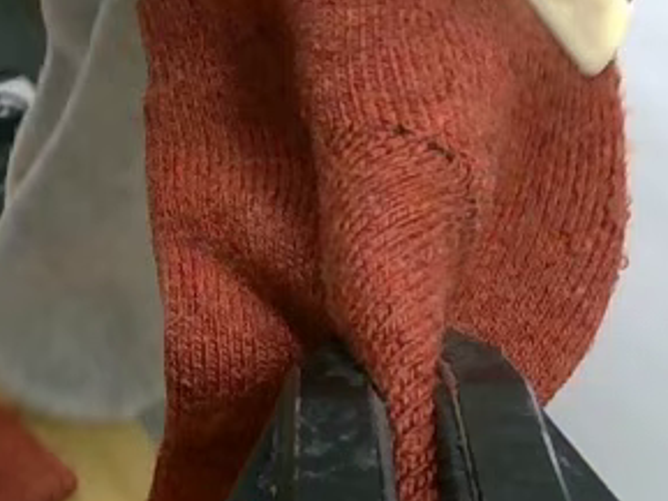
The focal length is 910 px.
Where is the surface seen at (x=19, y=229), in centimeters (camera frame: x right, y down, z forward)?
(-8.4, -0.5, 23.6)

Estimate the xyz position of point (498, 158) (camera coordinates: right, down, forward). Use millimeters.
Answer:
(19, -11, 104)

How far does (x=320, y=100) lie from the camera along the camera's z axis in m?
0.097

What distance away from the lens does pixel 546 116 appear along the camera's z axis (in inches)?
4.27

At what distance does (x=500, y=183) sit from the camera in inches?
4.18

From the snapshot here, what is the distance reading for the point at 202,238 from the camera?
0.104 metres

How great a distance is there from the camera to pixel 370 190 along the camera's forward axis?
3.60 inches

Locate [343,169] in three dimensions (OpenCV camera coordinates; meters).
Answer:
(0.001, -0.008, 0.093)

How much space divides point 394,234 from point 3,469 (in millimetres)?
207

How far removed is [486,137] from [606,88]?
0.020 metres

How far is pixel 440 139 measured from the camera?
3.75 inches

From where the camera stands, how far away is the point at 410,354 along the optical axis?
0.082 m

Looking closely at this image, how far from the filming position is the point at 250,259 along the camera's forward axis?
101 mm

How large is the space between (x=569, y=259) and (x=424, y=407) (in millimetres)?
37

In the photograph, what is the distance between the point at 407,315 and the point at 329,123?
0.024 metres

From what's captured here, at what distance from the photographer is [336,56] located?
0.320ft

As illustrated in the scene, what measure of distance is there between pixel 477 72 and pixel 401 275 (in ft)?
0.093

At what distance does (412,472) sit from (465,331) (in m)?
0.033
